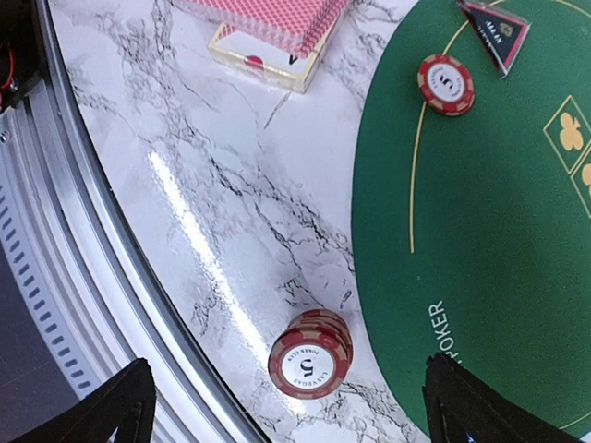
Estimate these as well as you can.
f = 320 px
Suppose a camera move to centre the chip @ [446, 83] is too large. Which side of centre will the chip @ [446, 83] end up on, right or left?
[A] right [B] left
[B]
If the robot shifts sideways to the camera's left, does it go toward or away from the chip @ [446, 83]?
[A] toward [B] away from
[B]
